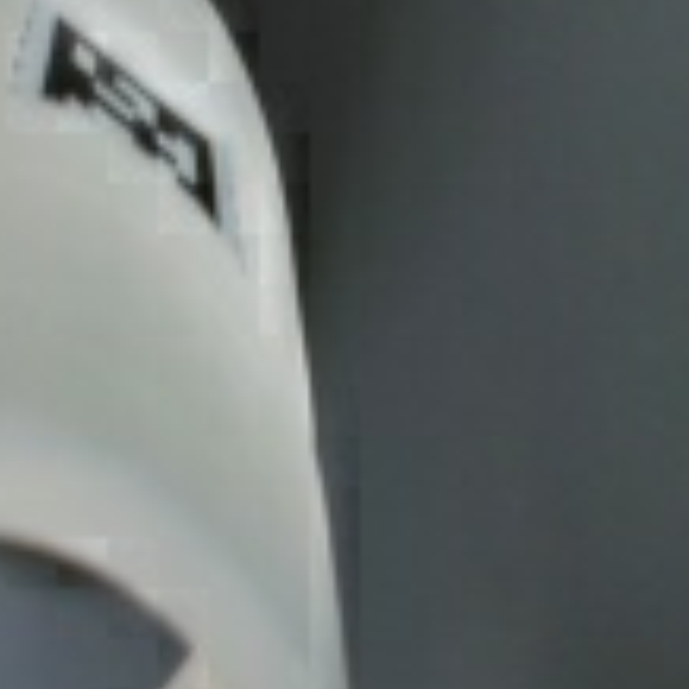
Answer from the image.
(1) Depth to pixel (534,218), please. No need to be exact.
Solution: Measured from the camera, pixel (534,218) is 20 centimeters away.
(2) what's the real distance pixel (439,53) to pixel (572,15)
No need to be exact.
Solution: The distance from pixel (439,53) to pixel (572,15) is 3 centimeters.
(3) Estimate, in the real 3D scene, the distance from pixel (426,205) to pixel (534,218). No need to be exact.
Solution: Pixel (426,205) and pixel (534,218) sit about 2 centimeters from each other.
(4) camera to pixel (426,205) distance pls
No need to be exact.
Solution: Measured from the camera, pixel (426,205) is 20 centimeters away.
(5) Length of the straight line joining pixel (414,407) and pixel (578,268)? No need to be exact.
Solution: The 3D distance between pixel (414,407) and pixel (578,268) comes to 4 centimeters.
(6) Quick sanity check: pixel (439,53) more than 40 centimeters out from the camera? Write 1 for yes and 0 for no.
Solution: 0
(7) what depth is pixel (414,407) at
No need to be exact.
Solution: Pixel (414,407) lies at roughly 20 centimeters from the camera.
